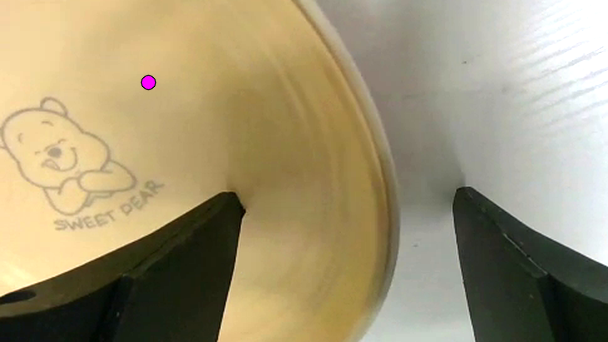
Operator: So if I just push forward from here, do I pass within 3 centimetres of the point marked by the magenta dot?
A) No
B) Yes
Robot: A) No
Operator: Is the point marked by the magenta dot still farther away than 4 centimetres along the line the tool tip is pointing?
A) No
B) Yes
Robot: A) No
